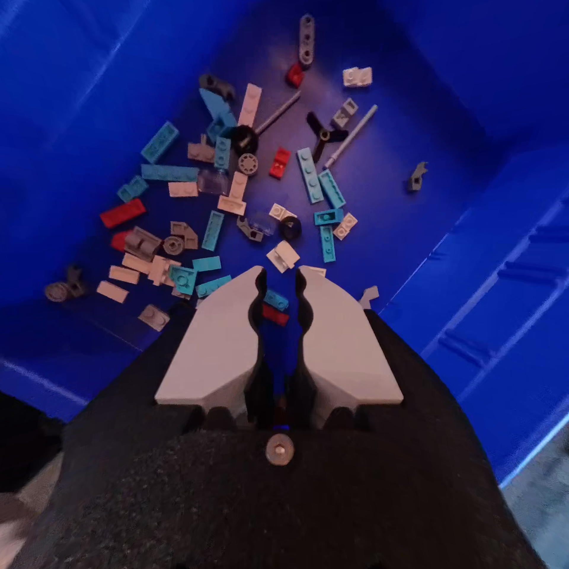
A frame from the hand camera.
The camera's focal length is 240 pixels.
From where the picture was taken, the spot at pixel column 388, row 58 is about 145 millimetres away.
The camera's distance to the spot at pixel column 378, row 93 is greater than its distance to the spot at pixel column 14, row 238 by 42 millimetres.
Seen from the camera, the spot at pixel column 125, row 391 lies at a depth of 64 millimetres.
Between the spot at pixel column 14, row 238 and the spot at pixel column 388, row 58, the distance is 221 millimetres.
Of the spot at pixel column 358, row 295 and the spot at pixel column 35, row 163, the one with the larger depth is the spot at pixel column 358, row 295.
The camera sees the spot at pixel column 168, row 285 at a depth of 155 millimetres.
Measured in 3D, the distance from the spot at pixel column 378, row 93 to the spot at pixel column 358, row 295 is 129 millimetres.
